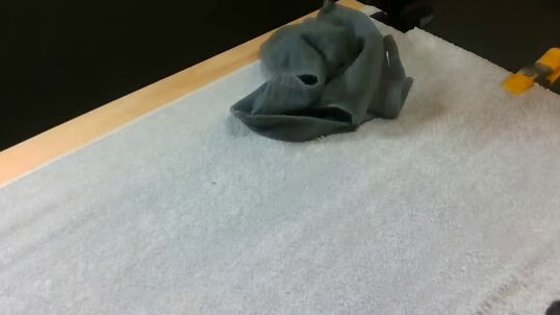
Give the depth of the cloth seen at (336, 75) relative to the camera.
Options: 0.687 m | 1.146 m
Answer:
0.687 m
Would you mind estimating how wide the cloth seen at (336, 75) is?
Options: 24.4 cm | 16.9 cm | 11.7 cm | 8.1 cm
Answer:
16.9 cm
